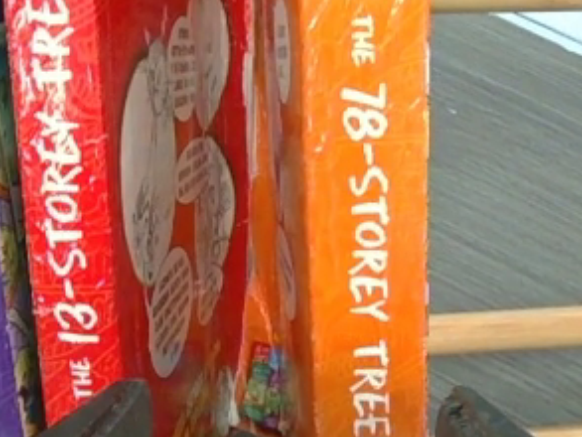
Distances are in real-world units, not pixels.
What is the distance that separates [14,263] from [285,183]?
2.23 inches

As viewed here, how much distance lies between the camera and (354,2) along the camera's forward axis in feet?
0.48

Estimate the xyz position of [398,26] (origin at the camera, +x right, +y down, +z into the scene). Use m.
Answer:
(0.018, -0.032, 0.148)

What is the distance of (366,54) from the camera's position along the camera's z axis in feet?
0.49

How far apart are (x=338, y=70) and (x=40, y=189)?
0.06 m

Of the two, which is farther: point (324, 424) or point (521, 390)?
point (521, 390)

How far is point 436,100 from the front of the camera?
419mm

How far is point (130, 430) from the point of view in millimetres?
130

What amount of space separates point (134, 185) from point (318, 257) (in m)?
0.04

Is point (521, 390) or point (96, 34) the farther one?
point (521, 390)

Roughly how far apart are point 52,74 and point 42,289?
0.122ft

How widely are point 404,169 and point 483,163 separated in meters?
0.26

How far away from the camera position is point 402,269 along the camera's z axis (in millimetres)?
157

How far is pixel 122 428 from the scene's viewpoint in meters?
0.13

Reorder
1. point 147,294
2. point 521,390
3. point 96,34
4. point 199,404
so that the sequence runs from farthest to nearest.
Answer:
point 521,390 → point 199,404 → point 147,294 → point 96,34

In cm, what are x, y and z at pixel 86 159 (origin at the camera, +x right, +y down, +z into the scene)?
(-3.5, -1.0, 14.9)

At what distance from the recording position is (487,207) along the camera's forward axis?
386 mm

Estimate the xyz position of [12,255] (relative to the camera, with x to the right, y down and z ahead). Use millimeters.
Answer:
(-49, 7, 152)

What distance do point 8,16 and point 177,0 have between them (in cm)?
5.4

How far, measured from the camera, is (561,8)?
287 millimetres

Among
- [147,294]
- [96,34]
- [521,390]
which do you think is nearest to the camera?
[96,34]

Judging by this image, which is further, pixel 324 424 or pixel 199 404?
pixel 199 404

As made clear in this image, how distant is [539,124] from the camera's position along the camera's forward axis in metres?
0.41
